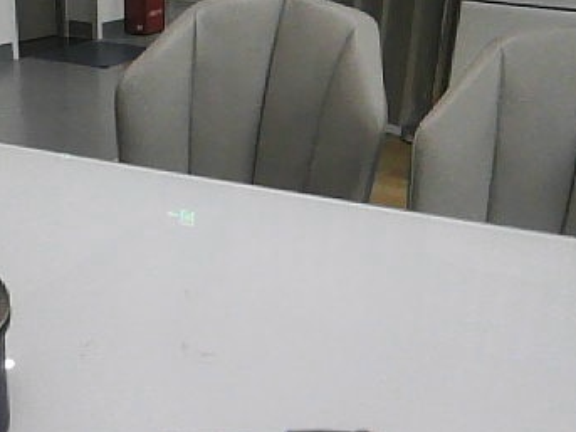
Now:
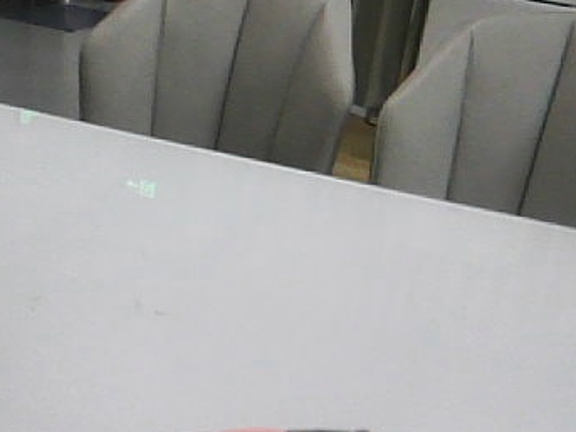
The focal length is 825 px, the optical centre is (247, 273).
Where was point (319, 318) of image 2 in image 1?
[365, 351]
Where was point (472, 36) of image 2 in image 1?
[503, 53]
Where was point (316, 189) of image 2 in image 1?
[354, 218]
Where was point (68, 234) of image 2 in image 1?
[112, 278]
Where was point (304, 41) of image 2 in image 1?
[334, 68]
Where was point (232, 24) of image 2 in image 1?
[263, 56]
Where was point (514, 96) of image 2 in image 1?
[550, 111]
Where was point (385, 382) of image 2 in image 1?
[435, 415]
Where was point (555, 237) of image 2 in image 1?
out of view
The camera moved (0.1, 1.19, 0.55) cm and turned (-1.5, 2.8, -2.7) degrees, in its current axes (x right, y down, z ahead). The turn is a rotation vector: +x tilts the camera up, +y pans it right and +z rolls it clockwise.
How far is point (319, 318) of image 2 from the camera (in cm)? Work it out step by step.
Same point in image 1: (365, 351)
Lens distortion: small
Corrected for the turn = (365, 351) rotated by (1.5, -2.8, 2.7) degrees = (321, 333)
Parallax in y = 333 - 318 = 15 px
Pixels from centre = 333 - 273 = 60 px
Depth = (focal length × move down - pixels from centre × move ahead) / parallax = (825 × 1.19 - 60 × 0.55) / 15 = (981.75 - 33) / 15 = 948.75 / 15 = 63.2 cm
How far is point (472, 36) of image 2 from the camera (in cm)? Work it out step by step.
Same point in image 1: (503, 53)
Lens distortion: small
Corrected for the turn = (503, 53) rotated by (1.5, -2.8, 2.7) degrees = (472, 44)
Parallax in y = 44 - 36 = 8 px, too small to triangulate
Depth ≈ 129.3 cm
